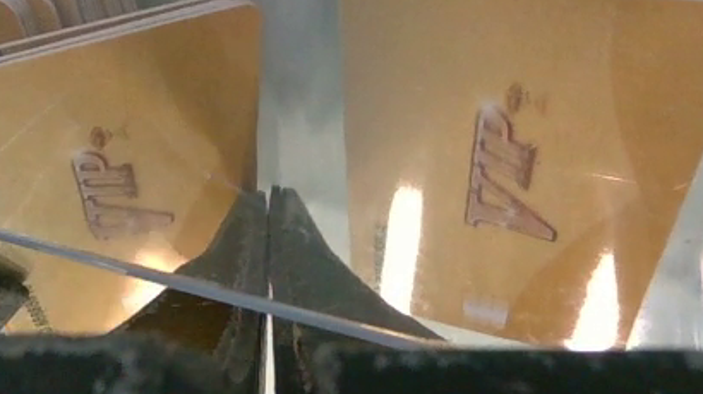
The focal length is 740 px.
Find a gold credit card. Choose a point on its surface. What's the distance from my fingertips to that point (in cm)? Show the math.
Where the fingertips would meet: pixel (269, 206), depth ≈ 14.9 cm
Gold credit card: pixel (535, 88), depth ≈ 11.2 cm
Ahead = object depth − fingertip depth = 11.2 − 14.9 = -3.7 cm
Right of the fingertips ≈ 4.1 cm
Down from the fingertips ≈ -2.2 cm
Total distance = √(ahead² + right² + down²) = √((-3.7)² + 4.1² + (-2.2)²) = 5.9 cm
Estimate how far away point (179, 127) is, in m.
0.14
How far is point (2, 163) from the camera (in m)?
0.12
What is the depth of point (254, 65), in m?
0.14
